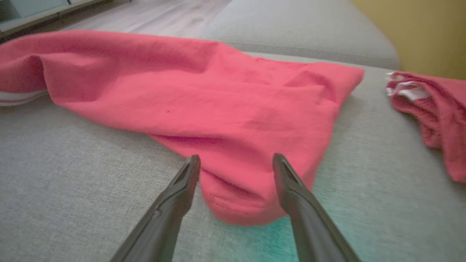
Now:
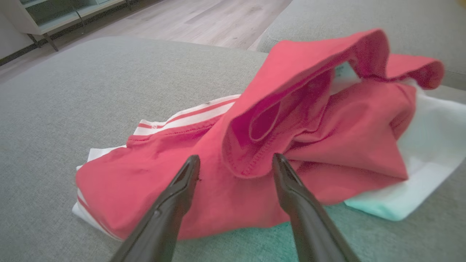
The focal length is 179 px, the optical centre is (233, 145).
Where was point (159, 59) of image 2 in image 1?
hidden
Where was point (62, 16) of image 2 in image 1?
out of view
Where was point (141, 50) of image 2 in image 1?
hidden
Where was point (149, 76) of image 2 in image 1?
hidden
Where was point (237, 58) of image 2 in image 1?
hidden
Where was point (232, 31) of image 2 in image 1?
hidden
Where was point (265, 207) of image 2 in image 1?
[177, 143]
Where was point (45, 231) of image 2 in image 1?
out of view
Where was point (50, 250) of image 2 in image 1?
out of view
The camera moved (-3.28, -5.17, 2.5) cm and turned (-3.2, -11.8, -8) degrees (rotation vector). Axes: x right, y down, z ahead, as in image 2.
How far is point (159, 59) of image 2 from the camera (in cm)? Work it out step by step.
In image 1: hidden, so can't triangulate
Estimated depth ≈ 30.1 cm
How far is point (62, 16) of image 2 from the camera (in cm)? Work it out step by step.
In image 1: out of view, so can't triangulate
Estimated depth ≈ 139.1 cm
